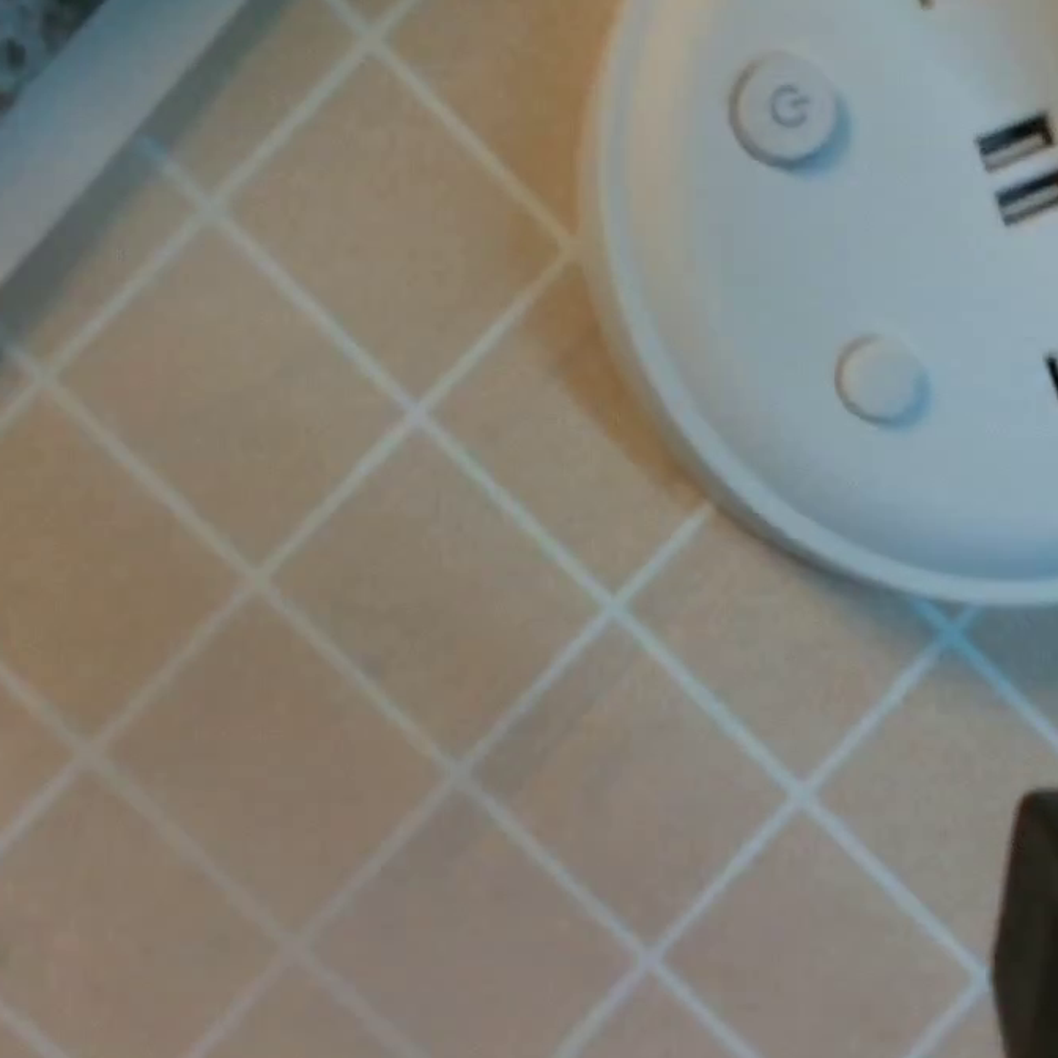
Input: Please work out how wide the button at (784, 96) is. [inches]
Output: Somewhere near 0.7 in.
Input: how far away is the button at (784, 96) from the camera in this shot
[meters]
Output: Close to 0.218 m.
